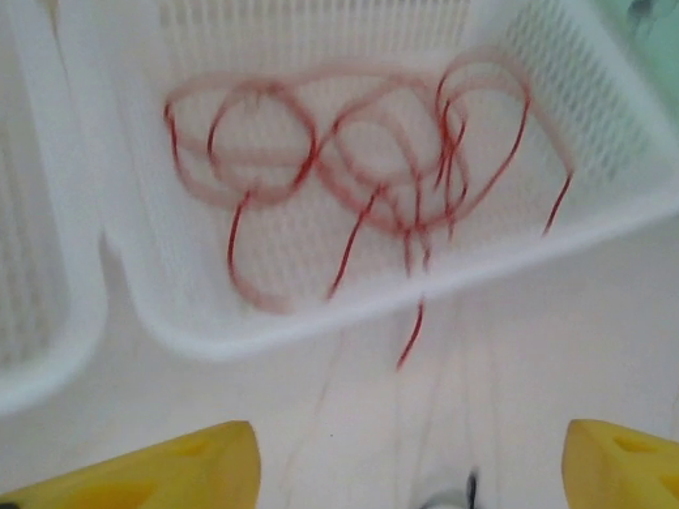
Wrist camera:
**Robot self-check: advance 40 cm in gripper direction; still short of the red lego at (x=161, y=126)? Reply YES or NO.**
I can't see the red lego here.

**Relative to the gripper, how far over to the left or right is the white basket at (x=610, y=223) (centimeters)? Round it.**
right by 12 cm

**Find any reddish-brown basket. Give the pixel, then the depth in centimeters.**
This photo doesn't show any reddish-brown basket.

